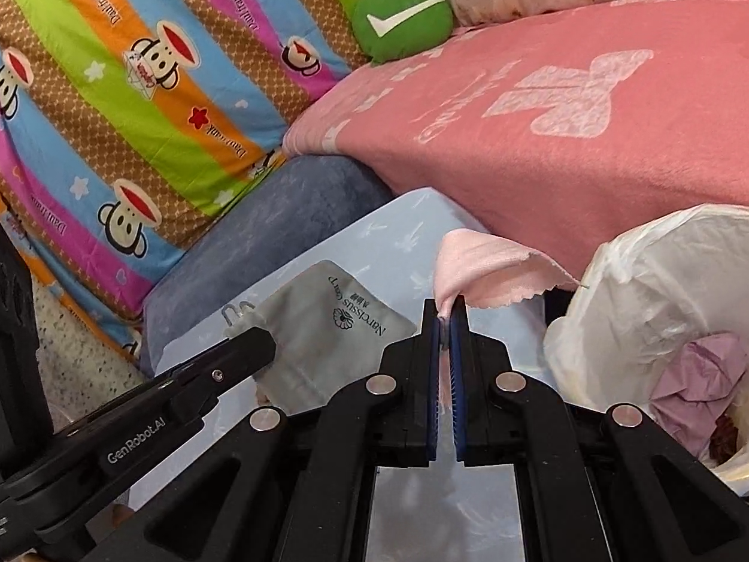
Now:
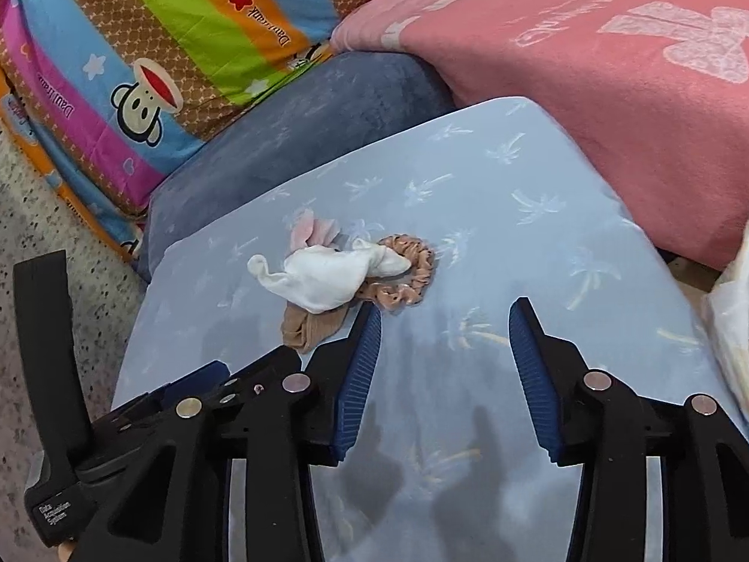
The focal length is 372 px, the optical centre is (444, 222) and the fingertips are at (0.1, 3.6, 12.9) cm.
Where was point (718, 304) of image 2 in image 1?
[547, 338]
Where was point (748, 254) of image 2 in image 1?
[584, 294]
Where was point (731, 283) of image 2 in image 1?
[558, 321]
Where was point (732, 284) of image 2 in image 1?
[559, 321]
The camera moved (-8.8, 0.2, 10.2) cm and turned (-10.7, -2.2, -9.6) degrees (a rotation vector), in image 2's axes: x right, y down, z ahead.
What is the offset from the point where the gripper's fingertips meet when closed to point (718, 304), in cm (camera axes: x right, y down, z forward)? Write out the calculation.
In image 1: (547, 338)
Lens distortion: too large to triangulate
Estimated depth: about 17.6 cm
Right of the camera: about 16.6 cm
Down from the camera: about 5.0 cm
Offset = (right, down, depth) - fingertips = (16.6, 5.0, 17.6) - (0.1, 3.6, 12.9) = (16.5, 1.4, 4.7) cm
If I closed now, would that point be between the fingertips? no
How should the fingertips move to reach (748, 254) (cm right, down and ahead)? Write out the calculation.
In image 1: (584, 294)
Lens distortion: too large to triangulate
Estimated depth: about 19.0 cm
Right of the camera: about 20.8 cm
Down from the camera: about 2.3 cm
Offset = (right, down, depth) - fingertips = (20.8, 2.3, 19.0) - (0.1, 3.6, 12.9) = (20.7, -1.3, 6.1) cm
If I closed now, would that point be between the fingertips? no
